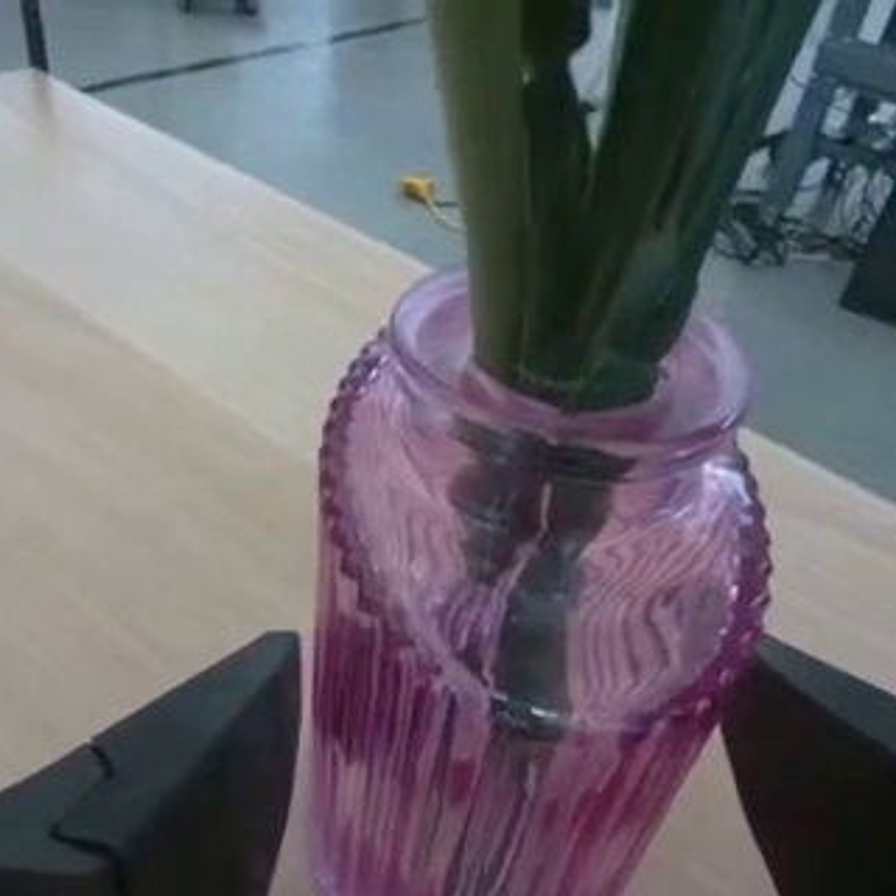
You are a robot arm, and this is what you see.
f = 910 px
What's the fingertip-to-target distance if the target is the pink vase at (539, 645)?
0.031 m
